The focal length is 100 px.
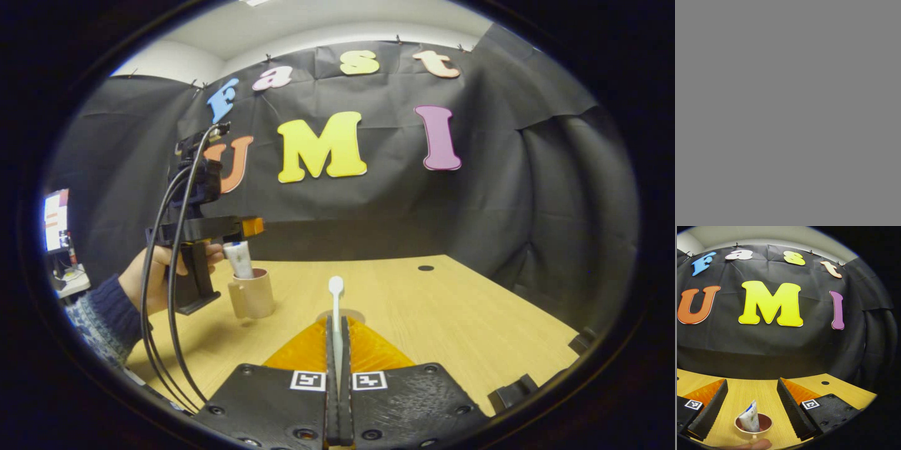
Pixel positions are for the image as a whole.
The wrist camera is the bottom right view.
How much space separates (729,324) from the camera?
419 millimetres

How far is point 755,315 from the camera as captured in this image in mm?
465

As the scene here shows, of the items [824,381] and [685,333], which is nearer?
[685,333]

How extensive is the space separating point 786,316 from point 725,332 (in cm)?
32.8

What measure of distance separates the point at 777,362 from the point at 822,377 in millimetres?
336

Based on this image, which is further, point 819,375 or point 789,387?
point 819,375

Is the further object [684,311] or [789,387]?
[684,311]

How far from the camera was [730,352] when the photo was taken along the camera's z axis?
1.349 feet

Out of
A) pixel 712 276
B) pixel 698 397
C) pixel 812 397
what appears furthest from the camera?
pixel 712 276

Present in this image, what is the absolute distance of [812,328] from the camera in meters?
0.56

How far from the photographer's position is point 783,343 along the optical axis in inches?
19.66

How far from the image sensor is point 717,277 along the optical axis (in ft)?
1.33

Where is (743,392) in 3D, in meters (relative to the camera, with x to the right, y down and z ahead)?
(-0.161, 0.255, 0.313)

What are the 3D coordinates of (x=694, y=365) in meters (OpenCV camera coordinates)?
(-0.481, 0.173, 0.331)

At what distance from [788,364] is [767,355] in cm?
12.5

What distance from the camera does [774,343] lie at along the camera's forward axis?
0.48 metres

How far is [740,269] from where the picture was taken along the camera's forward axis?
18.10 inches

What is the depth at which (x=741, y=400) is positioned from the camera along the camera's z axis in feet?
0.85

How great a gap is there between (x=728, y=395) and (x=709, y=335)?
34.4 cm

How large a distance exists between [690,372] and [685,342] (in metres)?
0.20

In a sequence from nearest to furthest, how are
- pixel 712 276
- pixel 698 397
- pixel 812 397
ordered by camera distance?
pixel 698 397 → pixel 812 397 → pixel 712 276

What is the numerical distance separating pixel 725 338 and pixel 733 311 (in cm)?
16.0

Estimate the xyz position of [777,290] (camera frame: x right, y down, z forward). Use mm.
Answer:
(-44, -311, 516)
